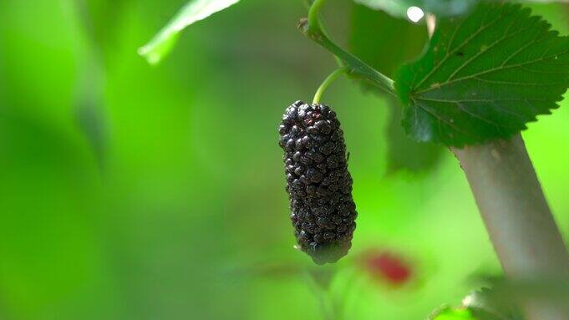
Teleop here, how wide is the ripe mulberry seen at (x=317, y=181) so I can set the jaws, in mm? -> 12
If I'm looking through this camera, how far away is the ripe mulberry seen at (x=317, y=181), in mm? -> 203
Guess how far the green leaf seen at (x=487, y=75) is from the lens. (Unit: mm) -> 202
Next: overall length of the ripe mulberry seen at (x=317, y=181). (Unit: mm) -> 29
